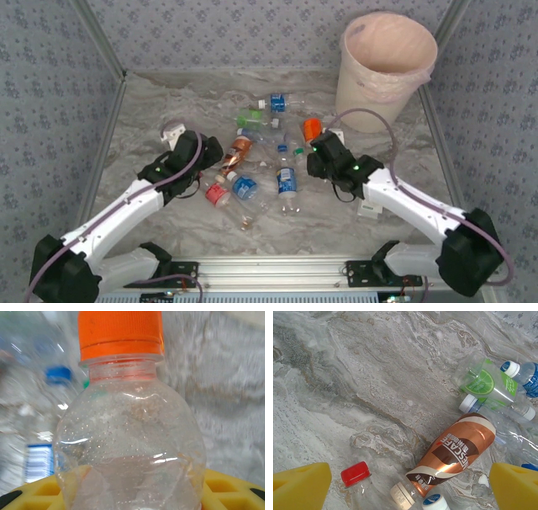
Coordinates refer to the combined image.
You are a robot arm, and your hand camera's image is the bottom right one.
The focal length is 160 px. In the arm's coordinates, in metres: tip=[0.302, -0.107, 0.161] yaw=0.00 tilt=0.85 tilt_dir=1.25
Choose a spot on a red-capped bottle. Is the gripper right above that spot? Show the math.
Red-capped bottle: at (356, 473)
Where the gripper would land: (373, 470)
Offset right in the image ≈ -0.025 m
Offset up in the image ≈ -0.003 m
Image right, in the arm's axes = (cos(yaw), sin(yaw)) = (cos(0.00), sin(0.00)) = (1.000, 0.000)
Image up, in the arm's axes = (-sin(yaw), cos(yaw)) = (0.000, 1.000)
Move = offset right · image right + offset up · image up = -0.025 · (1.000, 0.000) + (-0.003) · (0.000, 1.000) = (-0.025, -0.003) m
Goal = tip + move = (0.302, -0.107) + (-0.025, -0.003) = (0.277, -0.110) m
Distance to move = √((-0.025)² + (-0.003)²) = 0.025 m
Lined up (within 0.02 m)? 0.025 ≥ 0.02, so no
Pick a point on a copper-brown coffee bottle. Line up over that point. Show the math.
Copper-brown coffee bottle: at (455, 454)
Where the gripper would land: (373, 470)
Offset right in the image ≈ 0.092 m
Offset up in the image ≈ 0.020 m
Image right, in the arm's axes = (cos(yaw), sin(yaw)) = (cos(0.00), sin(0.00)) = (1.000, 0.000)
Image up, in the arm's axes = (-sin(yaw), cos(yaw)) = (0.000, 1.000)
Move = offset right · image right + offset up · image up = 0.092 · (1.000, 0.000) + 0.020 · (0.000, 1.000) = (0.092, 0.020) m
Goal = tip + move = (0.302, -0.107) + (0.092, 0.020) = (0.394, -0.087) m
Distance to move = √(0.092² + 0.020²) = 0.094 m
Already lined up (within 0.02 m)? 0.094 ≥ 0.02, so no
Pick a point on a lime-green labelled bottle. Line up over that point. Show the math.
Lime-green labelled bottle: at (486, 383)
Where the gripper would land: (373, 470)
Offset right in the image ≈ 0.164 m
Offset up in the image ≈ 0.134 m
Image right, in the arm's axes = (cos(yaw), sin(yaw)) = (cos(0.00), sin(0.00)) = (1.000, 0.000)
Image up, in the arm's axes = (-sin(yaw), cos(yaw)) = (0.000, 1.000)
Move = offset right · image right + offset up · image up = 0.164 · (1.000, 0.000) + 0.134 · (0.000, 1.000) = (0.164, 0.134) m
Goal = tip + move = (0.302, -0.107) + (0.164, 0.134) = (0.466, 0.027) m
Distance to move = √(0.164² + 0.134²) = 0.212 m
Already lined up (within 0.02 m)? 0.212 ≥ 0.02, so no
